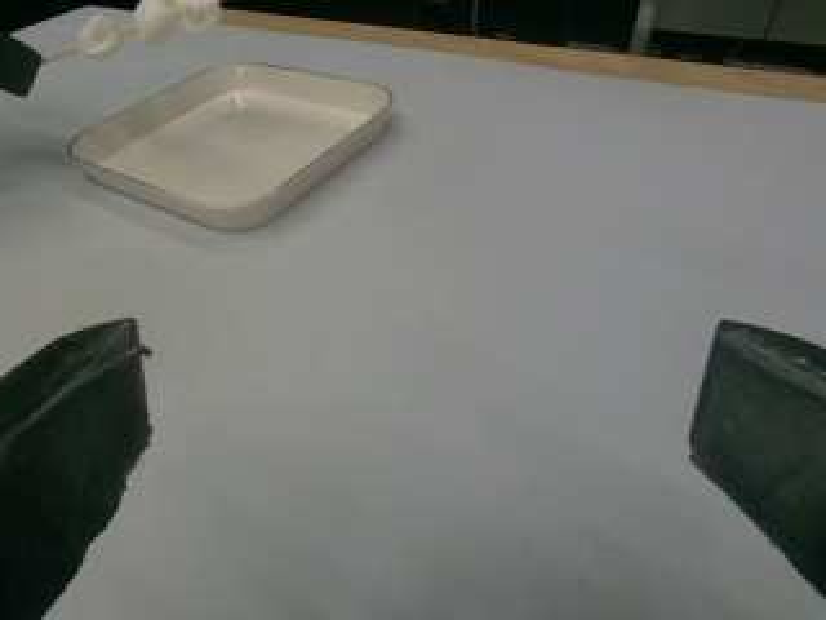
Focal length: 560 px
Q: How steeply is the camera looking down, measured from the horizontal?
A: 43 degrees
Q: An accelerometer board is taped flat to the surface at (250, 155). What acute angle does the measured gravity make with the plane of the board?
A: 89 degrees
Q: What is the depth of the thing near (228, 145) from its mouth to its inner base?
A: 1.7 centimeters
